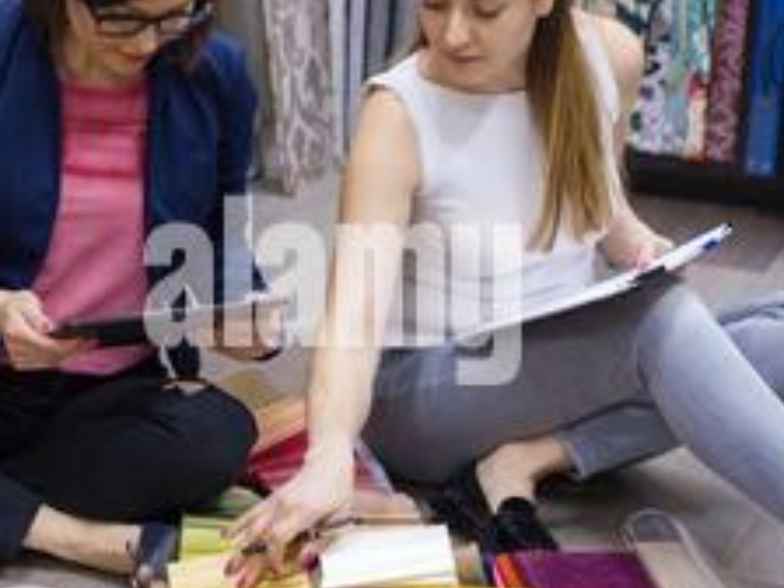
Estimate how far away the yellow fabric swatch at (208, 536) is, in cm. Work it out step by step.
Edges: (179, 543), (230, 543)
Real span ~ 4.9 cm
Span in pixels = 230 - 179 = 51 px
Focal length ~ 1990 px
Depth = focal length * real span / span in pixels = 1990 * 4.9 / 51 = 191.2 cm
